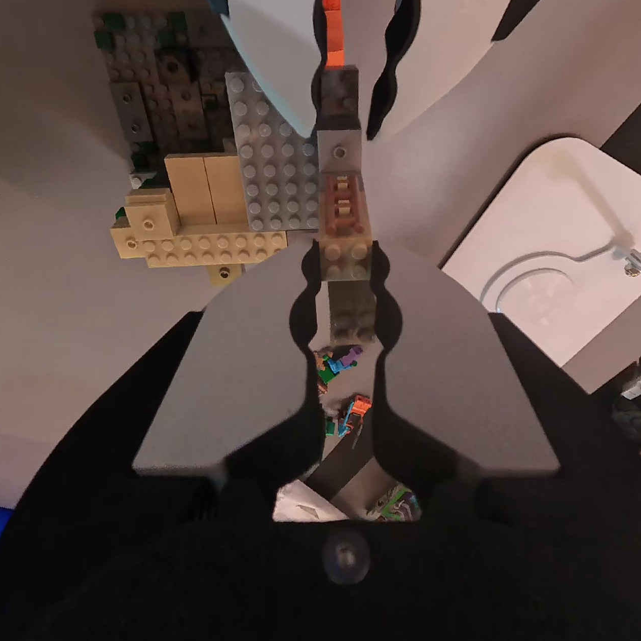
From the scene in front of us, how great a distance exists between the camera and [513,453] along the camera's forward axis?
6.7 cm

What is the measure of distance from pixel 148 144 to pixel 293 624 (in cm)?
25.8

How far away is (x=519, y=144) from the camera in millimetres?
245

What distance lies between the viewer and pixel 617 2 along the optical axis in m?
0.193

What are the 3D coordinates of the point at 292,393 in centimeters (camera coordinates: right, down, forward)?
(-0.5, 1.2, 7.8)

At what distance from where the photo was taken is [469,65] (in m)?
0.103

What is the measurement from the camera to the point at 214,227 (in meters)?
0.186

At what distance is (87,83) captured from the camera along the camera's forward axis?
0.223 meters

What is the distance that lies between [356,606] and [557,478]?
3.5 centimetres

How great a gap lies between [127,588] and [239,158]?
14.3 cm

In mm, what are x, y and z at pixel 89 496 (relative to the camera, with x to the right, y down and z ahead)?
(-33, 25, 66)

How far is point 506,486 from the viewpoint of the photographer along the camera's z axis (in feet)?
0.207

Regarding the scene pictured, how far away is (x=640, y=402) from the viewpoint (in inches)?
60.34

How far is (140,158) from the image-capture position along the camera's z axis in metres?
0.245

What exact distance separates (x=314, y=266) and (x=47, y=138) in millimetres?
227

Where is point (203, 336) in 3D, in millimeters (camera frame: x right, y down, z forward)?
(-25, 2, 91)

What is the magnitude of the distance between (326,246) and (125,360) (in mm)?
302
